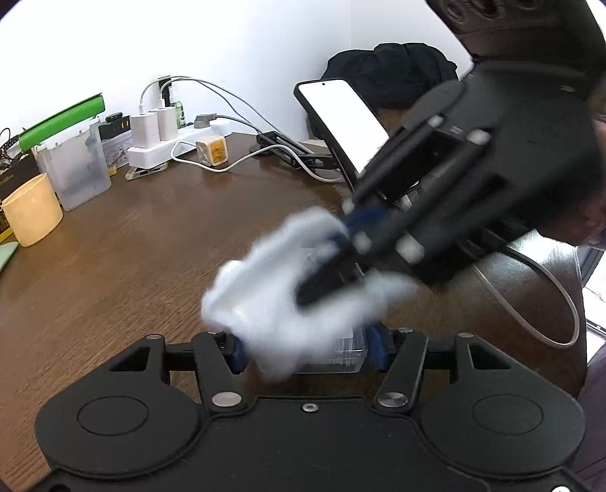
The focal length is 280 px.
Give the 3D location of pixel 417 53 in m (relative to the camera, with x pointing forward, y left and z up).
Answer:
(0.760, -0.368, 0.678)

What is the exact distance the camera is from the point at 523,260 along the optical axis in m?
0.204

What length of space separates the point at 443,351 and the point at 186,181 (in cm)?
36.4

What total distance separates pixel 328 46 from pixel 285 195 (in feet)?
3.019

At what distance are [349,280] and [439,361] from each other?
48mm

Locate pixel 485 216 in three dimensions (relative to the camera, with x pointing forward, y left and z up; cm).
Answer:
(7.0, -5.0, 0.9)

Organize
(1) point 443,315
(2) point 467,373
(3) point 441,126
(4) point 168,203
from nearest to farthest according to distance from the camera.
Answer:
(2) point 467,373
(3) point 441,126
(1) point 443,315
(4) point 168,203

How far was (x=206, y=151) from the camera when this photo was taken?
375 mm

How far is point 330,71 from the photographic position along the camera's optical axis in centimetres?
88.7

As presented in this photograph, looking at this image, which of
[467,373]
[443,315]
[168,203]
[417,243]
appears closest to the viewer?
[467,373]

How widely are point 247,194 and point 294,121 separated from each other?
70.3 cm

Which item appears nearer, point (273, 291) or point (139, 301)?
point (273, 291)

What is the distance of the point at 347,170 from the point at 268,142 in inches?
7.31

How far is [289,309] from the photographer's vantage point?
117 mm

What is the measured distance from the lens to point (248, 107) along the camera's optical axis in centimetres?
72.9

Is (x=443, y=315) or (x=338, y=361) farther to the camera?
(x=443, y=315)

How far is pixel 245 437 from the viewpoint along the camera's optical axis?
47 mm

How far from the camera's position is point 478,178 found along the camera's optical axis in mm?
76

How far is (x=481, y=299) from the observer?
175 mm

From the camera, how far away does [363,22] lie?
89.8cm

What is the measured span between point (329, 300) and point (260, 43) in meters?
0.838

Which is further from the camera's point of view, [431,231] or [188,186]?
[188,186]

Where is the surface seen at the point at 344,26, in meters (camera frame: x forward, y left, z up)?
(0.889, -0.135, 0.912)
